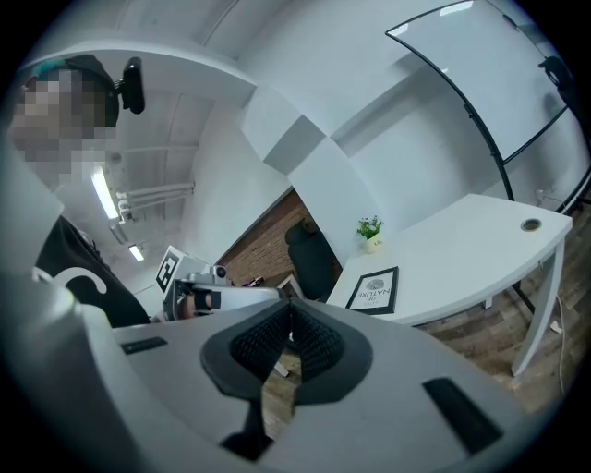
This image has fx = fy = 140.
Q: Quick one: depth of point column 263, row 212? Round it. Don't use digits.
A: one hundred thirty-six centimetres
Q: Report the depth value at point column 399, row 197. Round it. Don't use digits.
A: seventy-eight centimetres
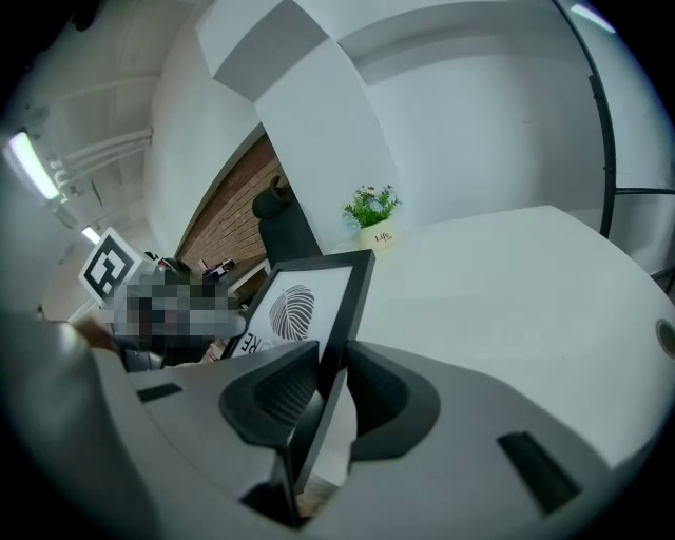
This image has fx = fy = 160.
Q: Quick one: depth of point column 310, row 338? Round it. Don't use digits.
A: thirteen centimetres
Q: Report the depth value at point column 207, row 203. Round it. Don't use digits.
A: one hundred twenty-two centimetres
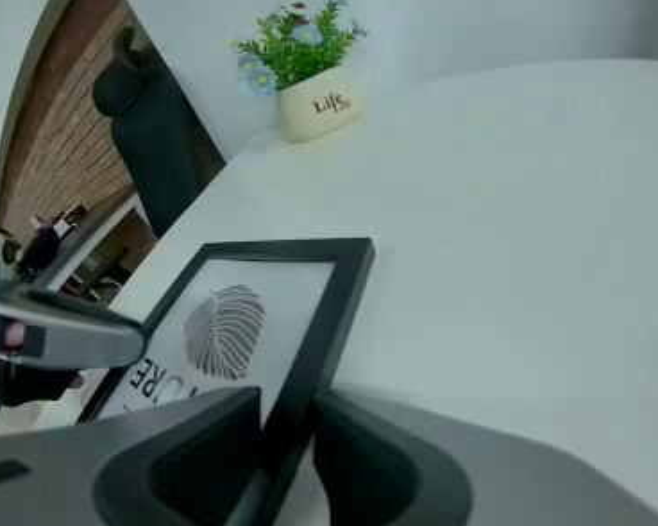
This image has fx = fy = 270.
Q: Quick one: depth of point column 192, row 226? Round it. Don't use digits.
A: thirty-one centimetres
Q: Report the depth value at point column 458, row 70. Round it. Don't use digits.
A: thirty-seven centimetres
